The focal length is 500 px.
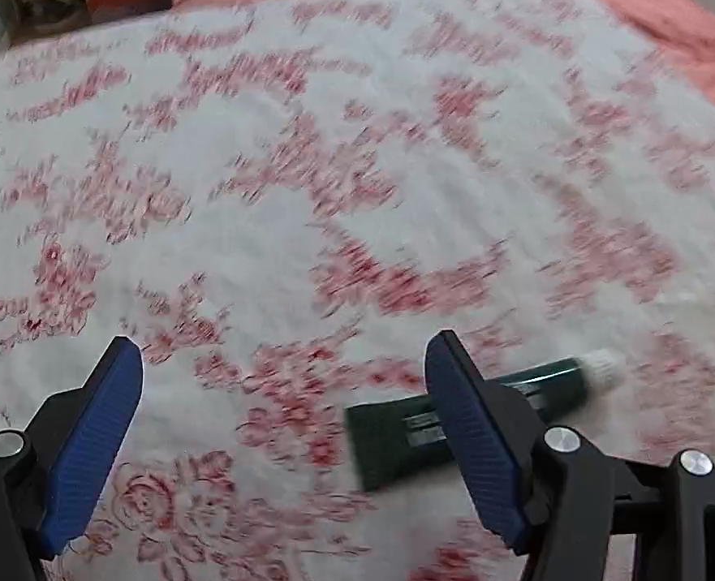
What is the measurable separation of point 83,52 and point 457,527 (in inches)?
11.69

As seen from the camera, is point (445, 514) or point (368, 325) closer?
point (445, 514)

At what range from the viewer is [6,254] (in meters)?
0.16

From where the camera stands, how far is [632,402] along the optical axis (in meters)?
0.14

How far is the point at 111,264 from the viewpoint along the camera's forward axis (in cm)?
15.8

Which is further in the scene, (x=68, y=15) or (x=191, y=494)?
(x=68, y=15)

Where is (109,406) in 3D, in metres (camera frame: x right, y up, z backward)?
(-0.050, -0.026, -0.093)

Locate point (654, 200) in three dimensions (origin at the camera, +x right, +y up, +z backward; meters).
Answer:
(0.134, 0.034, -0.194)

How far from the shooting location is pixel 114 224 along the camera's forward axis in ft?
0.55

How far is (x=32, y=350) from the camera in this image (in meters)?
0.14

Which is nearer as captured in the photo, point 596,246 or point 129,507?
point 129,507

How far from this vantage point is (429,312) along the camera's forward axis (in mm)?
158

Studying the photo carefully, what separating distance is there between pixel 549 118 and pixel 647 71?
4.57 inches

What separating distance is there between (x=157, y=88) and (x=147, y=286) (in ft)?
0.39

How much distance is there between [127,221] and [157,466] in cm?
9.2

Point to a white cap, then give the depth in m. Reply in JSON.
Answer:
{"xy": [602, 370], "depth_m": 0.142}

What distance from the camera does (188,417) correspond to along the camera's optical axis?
0.13m

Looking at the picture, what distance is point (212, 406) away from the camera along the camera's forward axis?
13.5cm
